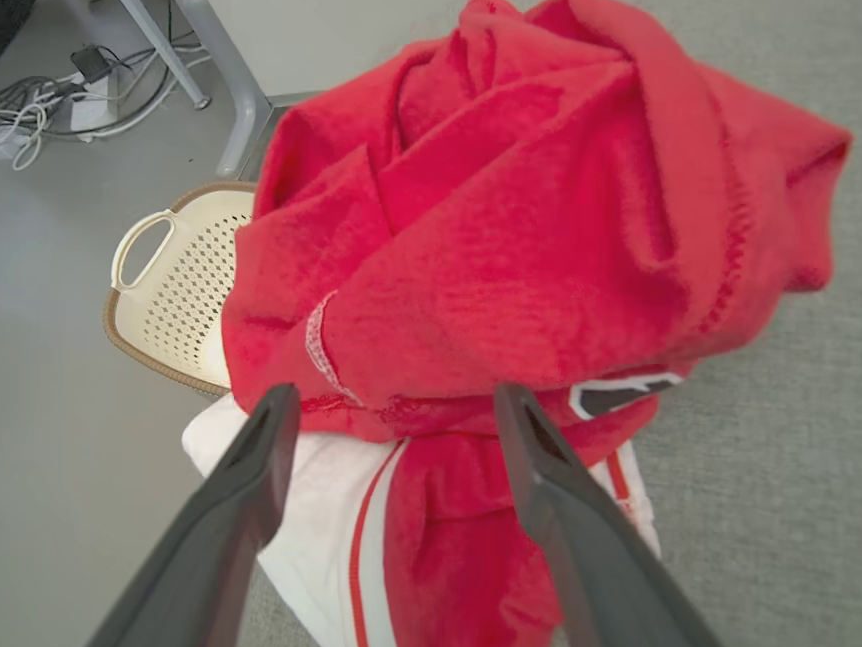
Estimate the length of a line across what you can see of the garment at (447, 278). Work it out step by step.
Physical span ≈ 13.6 cm
Edges: (271, 145), (642, 425)
Apparent span = √((642 - 271)² + (425 - 145)²) = 465 px
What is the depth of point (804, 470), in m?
0.123
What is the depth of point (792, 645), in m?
0.111
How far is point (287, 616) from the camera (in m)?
0.157
